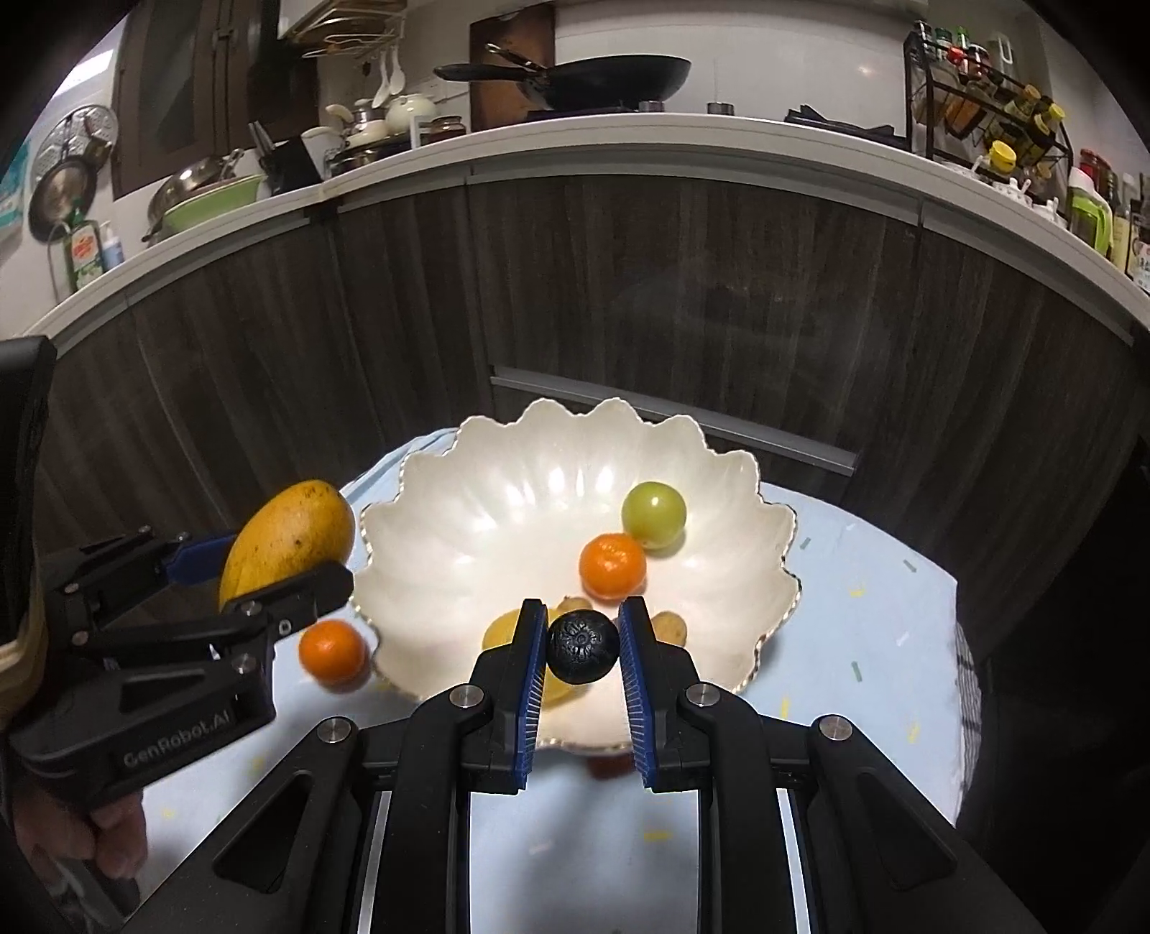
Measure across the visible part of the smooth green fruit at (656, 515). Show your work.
Physical size ≈ 4.6 cm
Edges: (629, 491), (678, 535)
Apparent size = √((678 - 629)² + (535 - 491)²) = 66 px
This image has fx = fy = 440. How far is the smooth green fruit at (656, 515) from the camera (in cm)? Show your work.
Distance = focal length × physical size / apparent size = 440 × 4.6 / 66 = 30.7 cm
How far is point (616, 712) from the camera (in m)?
0.23
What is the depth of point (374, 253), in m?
0.66
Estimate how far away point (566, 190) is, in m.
0.47
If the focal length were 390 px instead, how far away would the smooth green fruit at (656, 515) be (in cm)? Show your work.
Distance = focal length × physical size / apparent size = 390 × 4.6 / 66 = 27.2 cm
